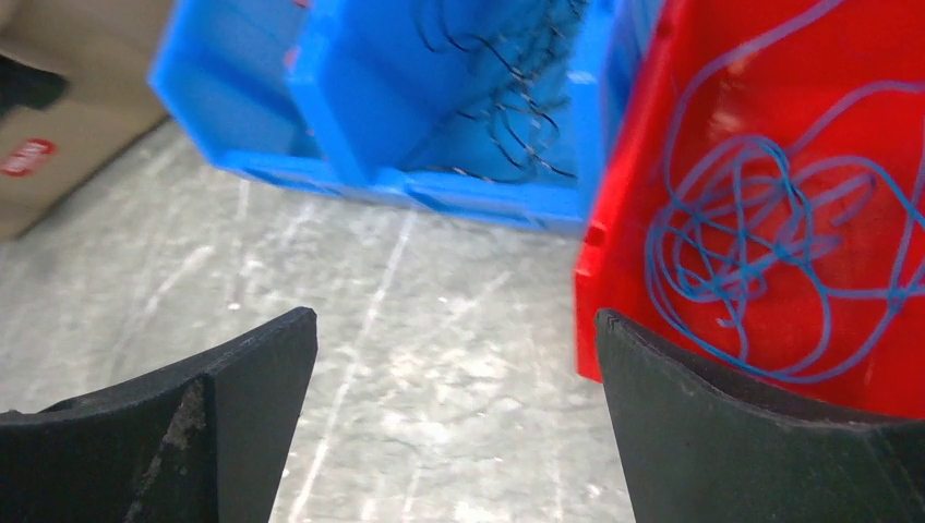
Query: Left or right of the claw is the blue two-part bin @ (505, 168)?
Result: right
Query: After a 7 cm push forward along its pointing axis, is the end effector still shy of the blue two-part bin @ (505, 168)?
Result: yep
